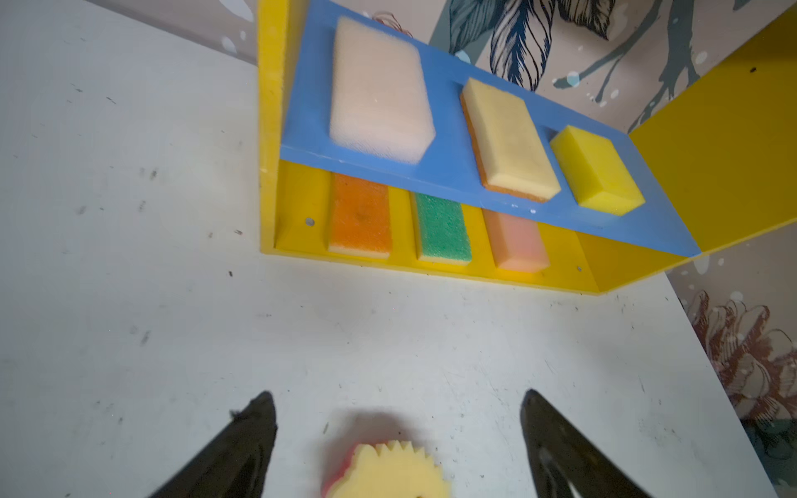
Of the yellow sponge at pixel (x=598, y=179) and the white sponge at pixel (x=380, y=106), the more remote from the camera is the yellow sponge.
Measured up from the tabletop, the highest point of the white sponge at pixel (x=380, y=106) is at 17.2 centimetres.
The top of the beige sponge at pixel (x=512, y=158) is 16.6 centimetres above the tabletop.
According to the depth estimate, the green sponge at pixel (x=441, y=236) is 34.8 centimetres from the camera.
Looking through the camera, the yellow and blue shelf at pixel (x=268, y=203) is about 22.2 centimetres away.
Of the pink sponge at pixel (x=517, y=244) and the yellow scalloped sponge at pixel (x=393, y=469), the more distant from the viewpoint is the pink sponge.
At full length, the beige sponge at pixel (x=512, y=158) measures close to 12.2 centimetres.
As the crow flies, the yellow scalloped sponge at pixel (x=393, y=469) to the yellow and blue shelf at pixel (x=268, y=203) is 21.4 centimetres.
